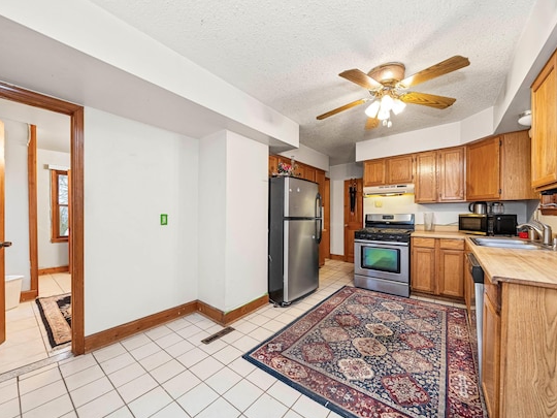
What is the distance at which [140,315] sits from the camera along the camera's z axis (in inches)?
93.8

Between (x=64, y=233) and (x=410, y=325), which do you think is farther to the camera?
(x=64, y=233)

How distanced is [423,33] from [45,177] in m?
6.28

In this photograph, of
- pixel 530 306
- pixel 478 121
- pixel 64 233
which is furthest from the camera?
pixel 64 233

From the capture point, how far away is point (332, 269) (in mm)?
4963

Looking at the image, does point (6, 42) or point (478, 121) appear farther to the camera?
point (478, 121)

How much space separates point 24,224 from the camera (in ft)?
10.3

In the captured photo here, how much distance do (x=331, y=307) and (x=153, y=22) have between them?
3327mm

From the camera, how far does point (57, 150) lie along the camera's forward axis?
174 inches

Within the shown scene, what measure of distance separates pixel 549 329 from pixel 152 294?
3.04 metres

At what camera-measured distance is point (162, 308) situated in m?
2.57

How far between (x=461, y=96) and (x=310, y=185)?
202 centimetres

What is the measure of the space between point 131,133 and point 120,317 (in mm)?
1876

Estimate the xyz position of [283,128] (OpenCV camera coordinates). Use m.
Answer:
(0.05, -1.07, 3.02)

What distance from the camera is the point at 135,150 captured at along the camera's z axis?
2.37 meters

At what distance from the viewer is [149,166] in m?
2.48

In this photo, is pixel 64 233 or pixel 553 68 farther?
pixel 64 233

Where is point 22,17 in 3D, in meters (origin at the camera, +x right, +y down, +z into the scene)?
(-1.31, -0.98, 1.14)

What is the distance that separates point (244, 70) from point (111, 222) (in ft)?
6.37

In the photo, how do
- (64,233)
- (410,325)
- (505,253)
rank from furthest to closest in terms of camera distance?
(64,233) → (410,325) → (505,253)

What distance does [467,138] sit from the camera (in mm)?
3264

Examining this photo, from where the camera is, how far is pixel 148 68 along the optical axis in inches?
64.8

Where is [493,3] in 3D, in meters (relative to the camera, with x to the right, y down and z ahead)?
(1.34, -1.28, 1.45)
